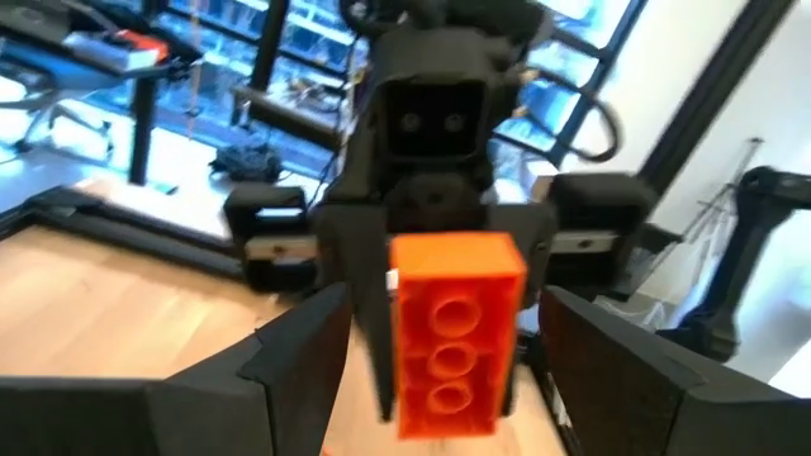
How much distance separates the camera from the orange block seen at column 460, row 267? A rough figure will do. ~4 in
